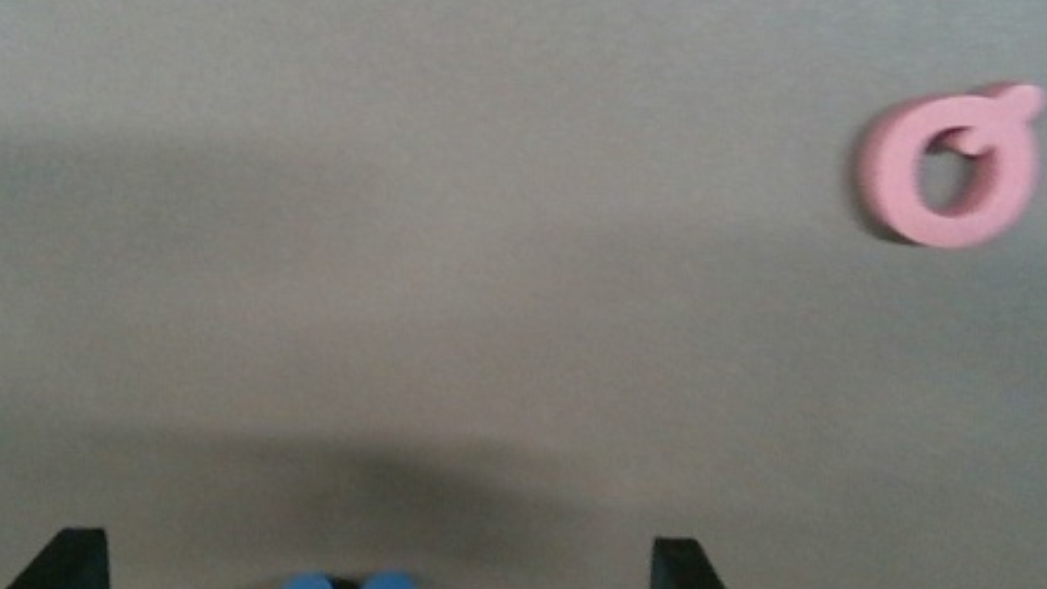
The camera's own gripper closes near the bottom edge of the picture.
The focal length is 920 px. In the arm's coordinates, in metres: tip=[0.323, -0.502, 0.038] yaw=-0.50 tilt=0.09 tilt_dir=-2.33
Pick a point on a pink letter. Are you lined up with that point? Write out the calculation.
Pink letter: pixel (984, 127)
Spot straight below the gripper: (399, 465)
Error right in the image: about 0.122 m
Error up in the image: about 0.076 m
Image right, in the arm's axes = (cos(yaw), sin(yaw)) = (cos(-0.50), sin(-0.50)) = (0.878, -0.479)
Image up, in the arm's axes = (-sin(yaw), cos(yaw)) = (0.479, 0.878)
Move = error right * image right + error up * image up = 0.122 * (0.878, -0.479) + 0.076 * (0.479, 0.878) = (0.144, 0.008) m
Goal = tip + move = (0.323, -0.502) + (0.144, 0.008) = (0.467, -0.494) m
Distance to move = sqrt(0.144^2 + 0.008^2) = 0.144 m
Lined up (within 0.02 m)? 0.144 >= 0.02, so no
